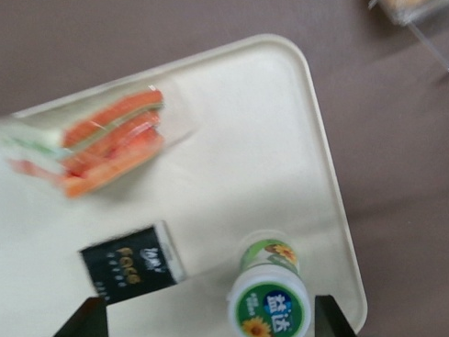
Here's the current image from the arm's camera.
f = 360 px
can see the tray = YES.
